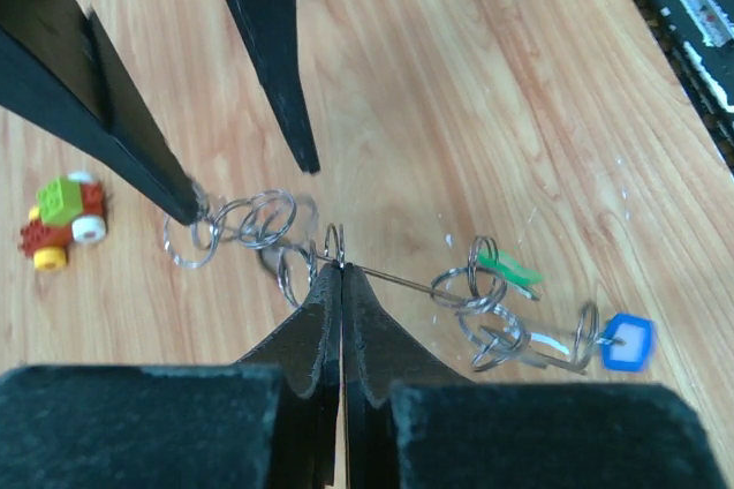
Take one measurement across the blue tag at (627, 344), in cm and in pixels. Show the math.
Actual span ≈ 2.6 cm
Edges: (625, 370), (630, 315)
Span in pixels = √((630 − 625)² + (370 − 315)²) = 55 px
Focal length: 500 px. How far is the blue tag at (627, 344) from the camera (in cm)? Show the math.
Distance from the camera = focal length × actual span ÷ span in pixels = 500 × 2.6 ÷ 55 = 23.6 cm
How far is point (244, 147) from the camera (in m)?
0.39
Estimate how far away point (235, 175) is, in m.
0.39
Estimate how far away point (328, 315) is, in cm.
10.3
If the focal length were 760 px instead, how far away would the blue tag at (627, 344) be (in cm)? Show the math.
Distance from the camera = focal length × actual span ÷ span in pixels = 760 × 2.6 ÷ 55 = 35.9 cm
